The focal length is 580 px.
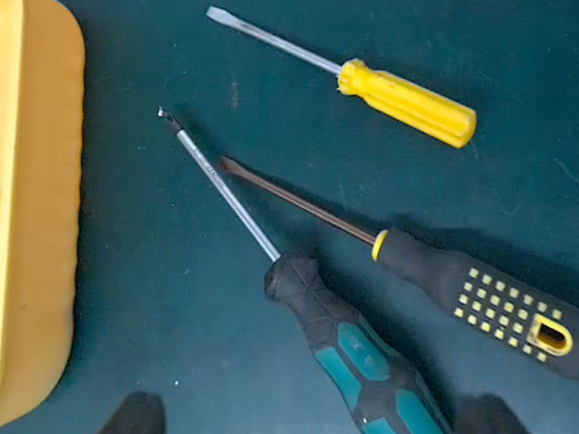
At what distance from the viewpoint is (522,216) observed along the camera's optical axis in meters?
0.266

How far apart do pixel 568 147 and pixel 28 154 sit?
0.848 feet

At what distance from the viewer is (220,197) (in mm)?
312

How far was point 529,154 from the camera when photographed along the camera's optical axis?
26.6 centimetres

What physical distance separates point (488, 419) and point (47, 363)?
0.887 ft

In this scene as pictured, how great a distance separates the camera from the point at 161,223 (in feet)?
1.056

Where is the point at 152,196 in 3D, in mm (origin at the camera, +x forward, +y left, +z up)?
(325, 77, 13)

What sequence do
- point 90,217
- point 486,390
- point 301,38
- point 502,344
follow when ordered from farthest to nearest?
point 90,217
point 301,38
point 486,390
point 502,344

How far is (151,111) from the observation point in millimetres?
328

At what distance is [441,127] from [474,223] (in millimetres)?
45

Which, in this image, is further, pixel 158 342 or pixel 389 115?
pixel 158 342

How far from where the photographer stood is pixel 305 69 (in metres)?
0.301

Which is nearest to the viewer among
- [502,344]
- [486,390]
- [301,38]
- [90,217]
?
[502,344]

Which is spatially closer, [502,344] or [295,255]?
[502,344]

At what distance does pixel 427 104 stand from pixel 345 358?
0.366 feet

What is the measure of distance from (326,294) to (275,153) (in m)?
0.074

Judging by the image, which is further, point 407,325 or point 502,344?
point 407,325

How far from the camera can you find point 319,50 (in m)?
0.300

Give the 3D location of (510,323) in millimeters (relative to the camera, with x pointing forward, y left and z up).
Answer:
(242, -88, -37)

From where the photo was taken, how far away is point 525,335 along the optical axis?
239 mm

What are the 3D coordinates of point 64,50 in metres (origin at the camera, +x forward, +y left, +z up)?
(0.314, 0.127, 0.089)

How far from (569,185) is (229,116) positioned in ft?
0.560

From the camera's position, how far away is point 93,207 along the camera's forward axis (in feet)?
1.104
